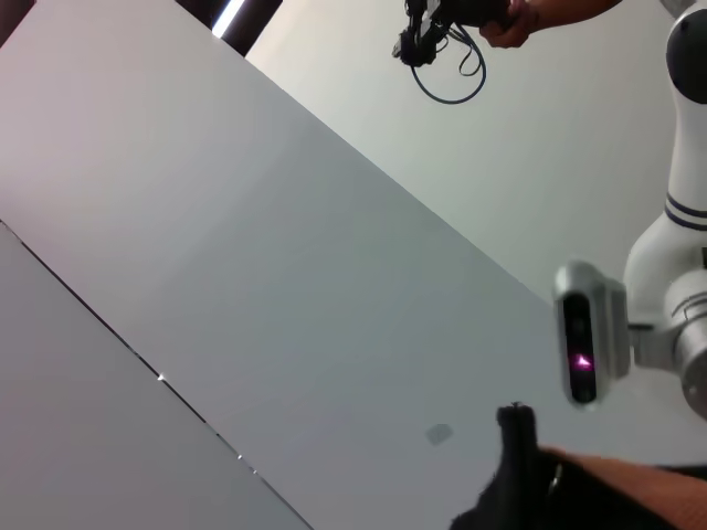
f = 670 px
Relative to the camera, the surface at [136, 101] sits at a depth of ninety-seven centimetres.
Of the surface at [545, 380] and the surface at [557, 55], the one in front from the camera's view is the surface at [545, 380].
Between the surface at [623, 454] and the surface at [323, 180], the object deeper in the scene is the surface at [323, 180].
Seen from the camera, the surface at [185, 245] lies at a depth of ninety-three centimetres.
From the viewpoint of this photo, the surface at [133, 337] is ninety-four centimetres away.
